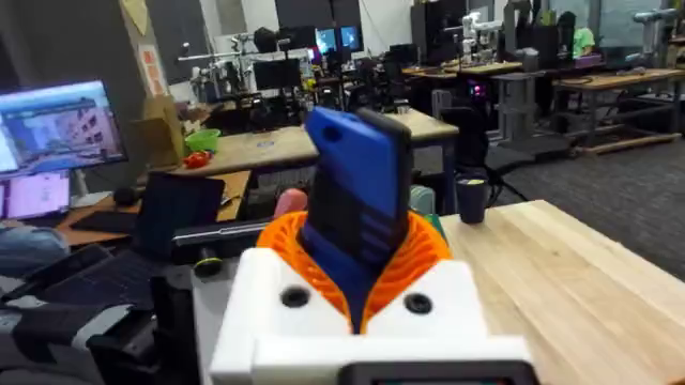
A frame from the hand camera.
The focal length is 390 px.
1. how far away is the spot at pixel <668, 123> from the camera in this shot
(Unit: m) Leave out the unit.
3.223
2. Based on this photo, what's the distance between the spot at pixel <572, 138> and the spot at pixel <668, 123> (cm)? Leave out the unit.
75.4
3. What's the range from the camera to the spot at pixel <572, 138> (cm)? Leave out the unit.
332.5
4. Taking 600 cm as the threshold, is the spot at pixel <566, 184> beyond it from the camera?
No
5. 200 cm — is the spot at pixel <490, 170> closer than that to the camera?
No
